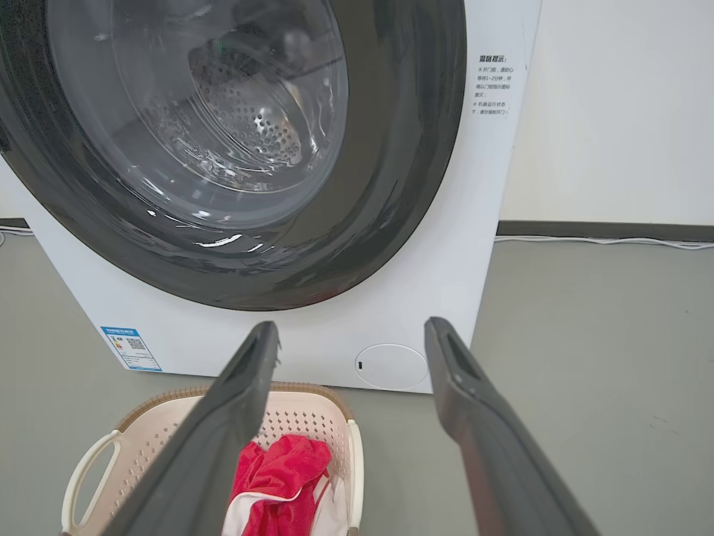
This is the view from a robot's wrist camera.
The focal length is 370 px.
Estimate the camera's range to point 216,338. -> Approximately 60.4 cm.
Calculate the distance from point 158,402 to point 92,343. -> They're about 39.8 cm apart.
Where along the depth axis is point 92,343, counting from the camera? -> 74.5 cm or so.
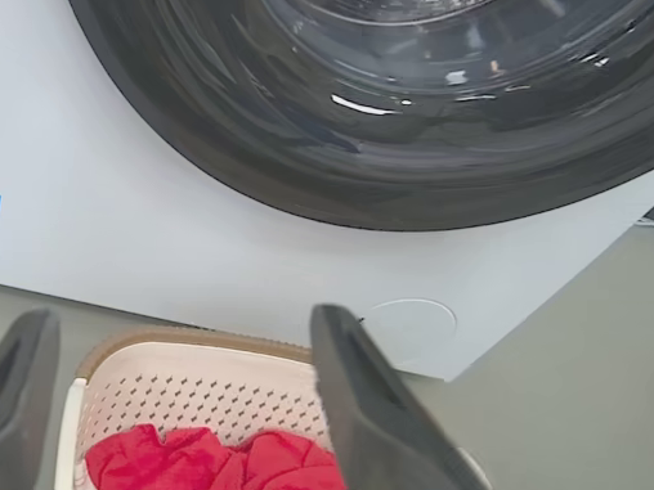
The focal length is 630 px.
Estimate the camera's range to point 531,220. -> Approximately 60.5 cm.
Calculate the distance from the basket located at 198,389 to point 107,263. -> They're about 14.1 cm apart.
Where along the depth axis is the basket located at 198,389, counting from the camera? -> 52.8 cm or so.
